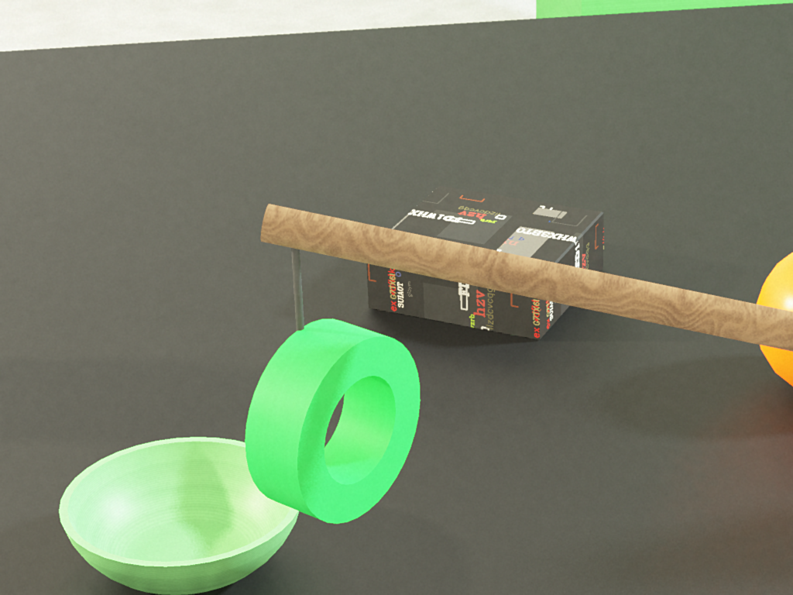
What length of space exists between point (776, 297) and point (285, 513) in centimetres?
22.0

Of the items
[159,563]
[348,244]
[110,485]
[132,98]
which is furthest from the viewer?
[132,98]

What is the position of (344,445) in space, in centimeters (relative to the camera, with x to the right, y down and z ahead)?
(-1.5, 4.3, 63.6)

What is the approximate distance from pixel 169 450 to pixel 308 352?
231mm

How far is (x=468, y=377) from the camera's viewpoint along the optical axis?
3.010 ft

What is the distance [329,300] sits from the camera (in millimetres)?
986

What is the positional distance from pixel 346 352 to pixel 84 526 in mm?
226

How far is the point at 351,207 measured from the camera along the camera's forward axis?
1.078m

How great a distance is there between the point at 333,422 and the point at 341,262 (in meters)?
0.150

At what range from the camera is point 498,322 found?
0.950 metres

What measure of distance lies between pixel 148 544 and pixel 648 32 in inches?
23.38

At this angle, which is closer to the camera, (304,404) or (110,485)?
(304,404)

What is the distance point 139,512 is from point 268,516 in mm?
50

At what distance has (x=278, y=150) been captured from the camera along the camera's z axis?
45.11 inches

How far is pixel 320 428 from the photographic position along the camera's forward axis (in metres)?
0.601

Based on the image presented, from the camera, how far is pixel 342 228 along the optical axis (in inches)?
23.42

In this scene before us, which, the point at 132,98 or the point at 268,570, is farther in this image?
the point at 132,98

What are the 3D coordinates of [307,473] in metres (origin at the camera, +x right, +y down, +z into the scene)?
(-0.025, 0.048, 0.602)

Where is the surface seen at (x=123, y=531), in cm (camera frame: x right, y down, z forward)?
(-10.1, 8.6, 80.8)

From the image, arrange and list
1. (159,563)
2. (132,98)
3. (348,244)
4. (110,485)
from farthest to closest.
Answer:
(132,98) → (110,485) → (159,563) → (348,244)

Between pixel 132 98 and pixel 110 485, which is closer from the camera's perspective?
pixel 110 485

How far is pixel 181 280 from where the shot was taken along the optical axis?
3.314 ft

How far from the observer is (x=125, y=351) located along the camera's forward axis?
37.38 inches
